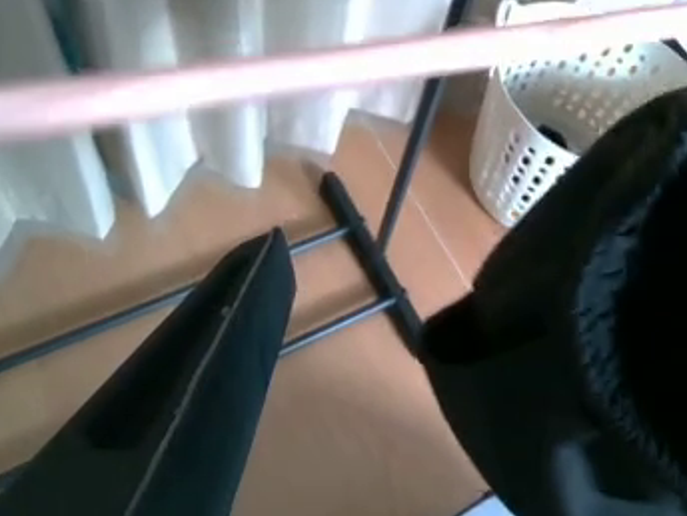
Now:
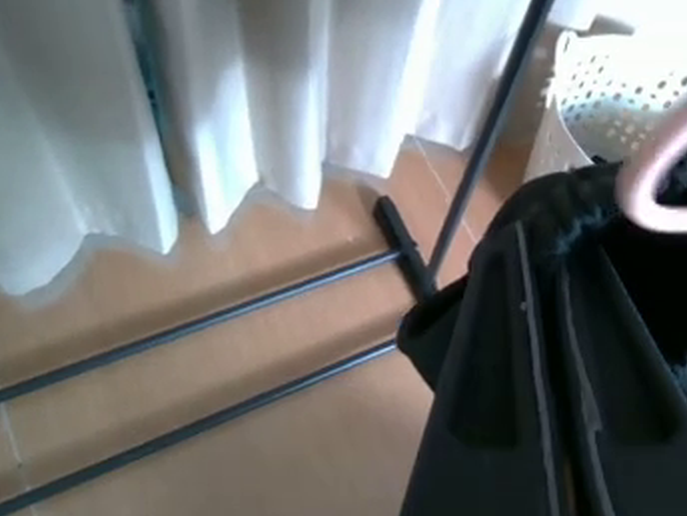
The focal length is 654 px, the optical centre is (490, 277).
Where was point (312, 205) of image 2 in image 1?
[255, 183]
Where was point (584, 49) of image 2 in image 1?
[525, 16]
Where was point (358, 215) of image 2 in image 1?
[303, 191]
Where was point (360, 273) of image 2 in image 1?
[307, 250]
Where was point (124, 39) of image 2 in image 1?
[38, 12]
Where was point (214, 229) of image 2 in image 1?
[153, 210]
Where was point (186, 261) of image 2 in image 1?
[125, 244]
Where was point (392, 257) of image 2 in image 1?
[340, 233]
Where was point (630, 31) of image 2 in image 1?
out of view
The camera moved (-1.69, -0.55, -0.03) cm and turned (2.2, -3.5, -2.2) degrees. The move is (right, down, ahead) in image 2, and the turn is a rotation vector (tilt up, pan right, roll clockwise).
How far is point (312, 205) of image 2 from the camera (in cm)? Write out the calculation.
In image 1: (255, 183)
Lens distortion: small
With the camera's turn undone = (255, 183) rotated by (-2.2, 3.5, 2.2) degrees = (303, 202)
Parallax in x = 303 − 312 = -9 px, too small to triangulate
Estimated depth ≈ 115.3 cm
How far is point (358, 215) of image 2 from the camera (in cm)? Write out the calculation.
In image 1: (303, 191)
Lens distortion: small
With the camera's turn undone = (303, 191) rotated by (-2.2, 3.5, 2.2) degrees = (349, 211)
Parallax in x = 349 − 358 = -9 px, too small to triangulate
Estimated depth ≈ 123.6 cm
